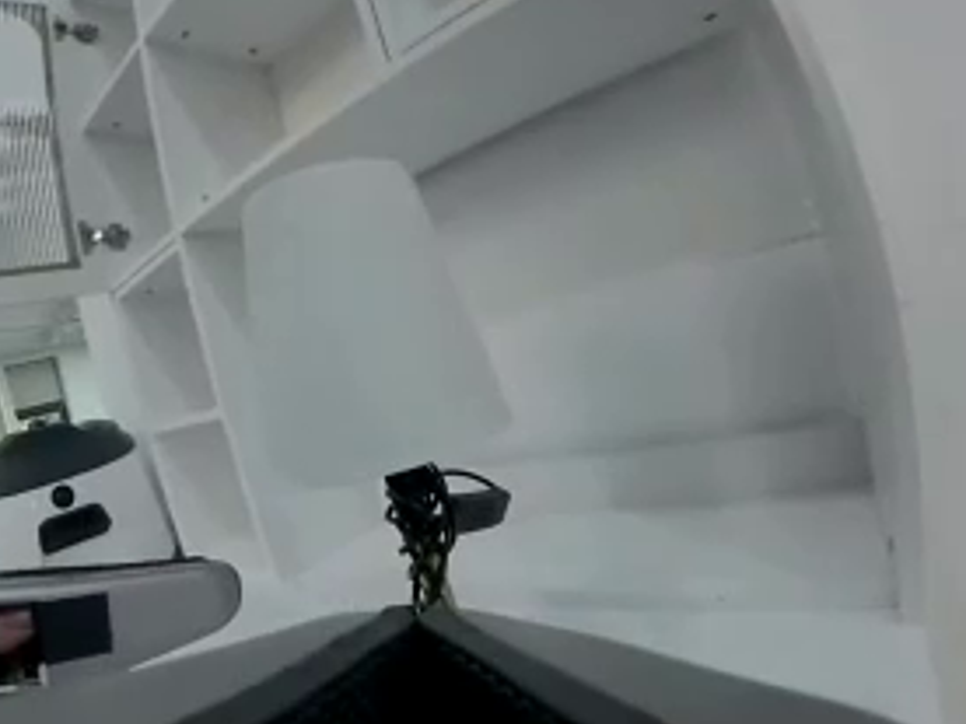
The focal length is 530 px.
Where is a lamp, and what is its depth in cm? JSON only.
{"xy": [365, 323], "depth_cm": 27.8}
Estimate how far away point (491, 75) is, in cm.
47.2
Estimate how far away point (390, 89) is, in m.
0.454
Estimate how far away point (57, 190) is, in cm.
81.0
